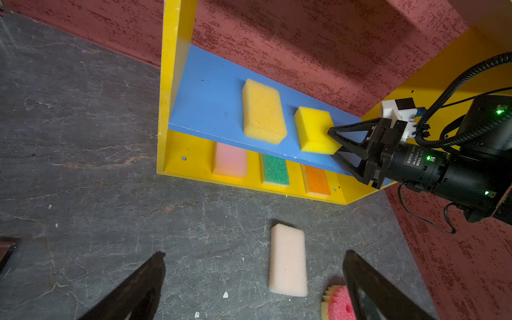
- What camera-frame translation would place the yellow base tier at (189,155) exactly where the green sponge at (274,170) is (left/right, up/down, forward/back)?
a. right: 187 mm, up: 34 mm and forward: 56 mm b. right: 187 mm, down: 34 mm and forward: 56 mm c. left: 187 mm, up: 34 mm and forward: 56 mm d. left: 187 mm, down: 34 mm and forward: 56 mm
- b.
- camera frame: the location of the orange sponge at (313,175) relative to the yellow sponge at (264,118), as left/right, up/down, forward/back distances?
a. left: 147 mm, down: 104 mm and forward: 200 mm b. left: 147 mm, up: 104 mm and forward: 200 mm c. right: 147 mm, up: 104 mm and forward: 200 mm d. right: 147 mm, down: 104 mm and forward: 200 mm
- d.
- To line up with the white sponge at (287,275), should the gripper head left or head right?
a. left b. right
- b.
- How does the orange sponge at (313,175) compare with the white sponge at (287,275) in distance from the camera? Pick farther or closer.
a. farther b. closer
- a.
